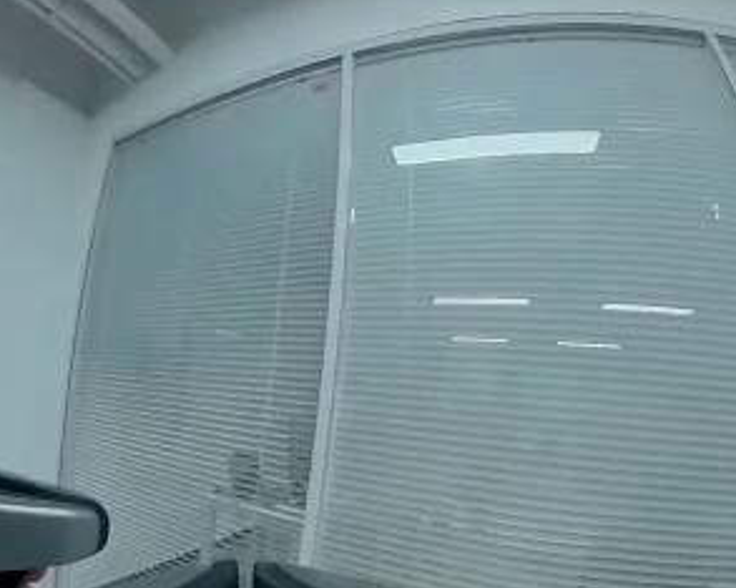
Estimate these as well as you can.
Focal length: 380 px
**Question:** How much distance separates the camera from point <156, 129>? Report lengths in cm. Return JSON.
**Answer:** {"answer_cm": 150.8}

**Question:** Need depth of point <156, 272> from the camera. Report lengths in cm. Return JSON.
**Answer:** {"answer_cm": 121.7}

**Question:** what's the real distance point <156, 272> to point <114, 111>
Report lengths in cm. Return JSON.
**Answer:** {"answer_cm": 110.2}

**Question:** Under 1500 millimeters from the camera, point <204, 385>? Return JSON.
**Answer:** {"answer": true}

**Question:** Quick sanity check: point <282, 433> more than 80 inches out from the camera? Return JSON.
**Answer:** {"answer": false}

